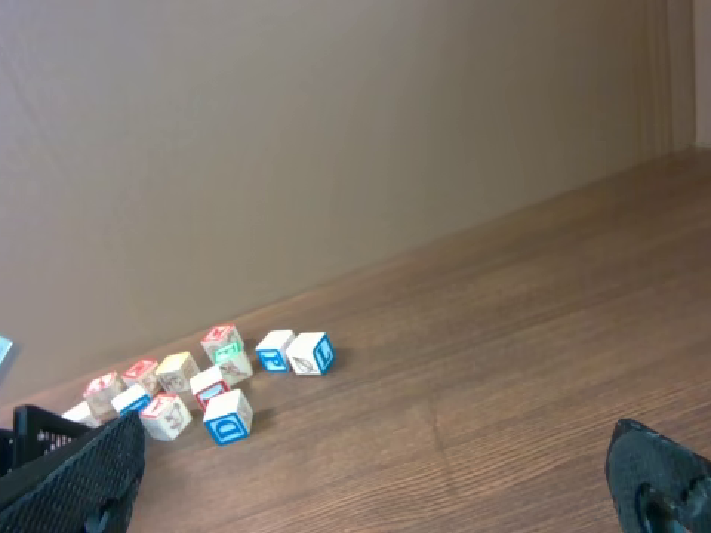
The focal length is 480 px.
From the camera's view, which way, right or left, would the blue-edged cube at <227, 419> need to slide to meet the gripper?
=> Right
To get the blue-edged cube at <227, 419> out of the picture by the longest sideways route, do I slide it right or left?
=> Right
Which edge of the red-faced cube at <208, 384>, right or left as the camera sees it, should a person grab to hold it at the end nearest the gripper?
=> Right
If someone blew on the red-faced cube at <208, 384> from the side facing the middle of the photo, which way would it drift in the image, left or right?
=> Left
